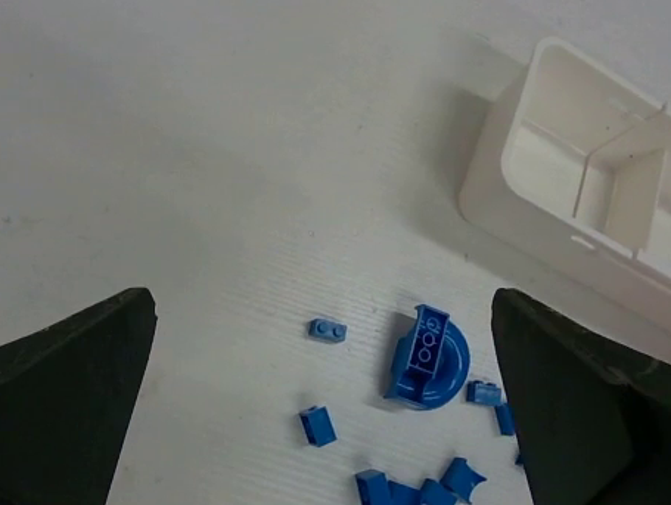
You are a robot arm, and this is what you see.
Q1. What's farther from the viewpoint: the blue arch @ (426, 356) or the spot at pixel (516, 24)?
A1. The spot at pixel (516, 24)

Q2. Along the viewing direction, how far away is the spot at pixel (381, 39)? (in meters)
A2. 0.339m

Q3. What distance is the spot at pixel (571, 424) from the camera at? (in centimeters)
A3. 10.2cm

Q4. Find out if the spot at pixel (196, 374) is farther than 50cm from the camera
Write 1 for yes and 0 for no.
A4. 0

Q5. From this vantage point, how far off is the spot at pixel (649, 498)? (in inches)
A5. 3.0in

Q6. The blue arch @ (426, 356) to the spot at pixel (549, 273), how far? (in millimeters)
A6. 107mm

